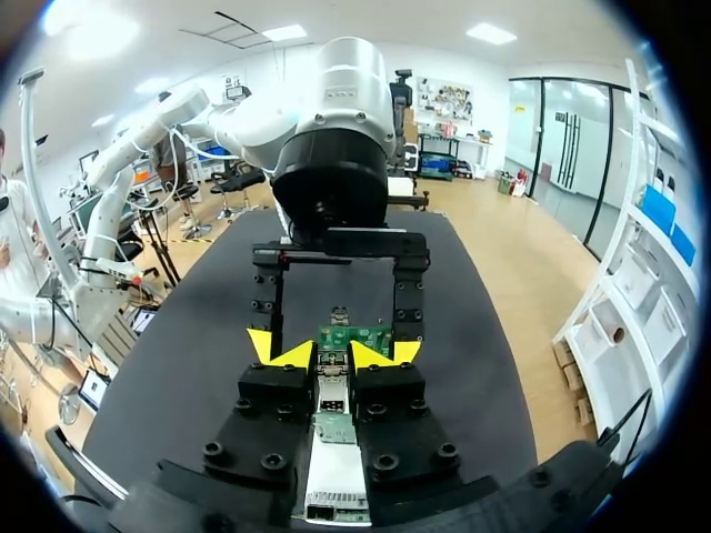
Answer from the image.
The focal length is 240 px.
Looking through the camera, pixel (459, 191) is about 3.0 m away.
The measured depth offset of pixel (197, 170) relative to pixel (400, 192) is 1.7 m.
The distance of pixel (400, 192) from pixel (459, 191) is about 1.4 m.
